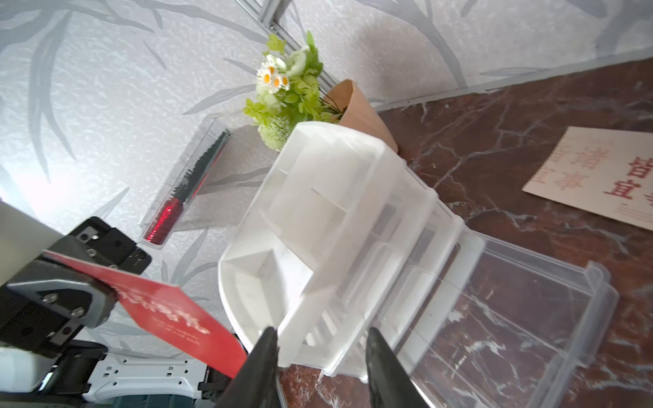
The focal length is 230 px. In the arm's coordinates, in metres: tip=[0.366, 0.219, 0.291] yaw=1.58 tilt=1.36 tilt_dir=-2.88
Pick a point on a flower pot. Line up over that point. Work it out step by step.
Flower pot: at (361, 118)
Where the gripper would land: (534, 404)
Error right in the image ≈ -0.027 m
Error up in the image ≈ 0.404 m
Image right, in the arm's axes = (cos(yaw), sin(yaw)) = (cos(1.58), sin(1.58)) = (-0.009, 1.000)
Image up, in the arm's axes = (-sin(yaw), cos(yaw)) = (-1.000, -0.009)
Move = error right × image right + error up × image up = -0.027 × (-0.009, 1.000) + 0.404 × (-1.000, -0.009) = (-0.404, -0.031) m
New position = tip + move = (0.366, 0.219) + (-0.404, -0.031) = (-0.038, 0.188) m
Length of the move = √((-0.404)² + (-0.031)²) = 0.405 m
Lined up before moving (within 0.02 m)? 0.405 ≥ 0.02, so no
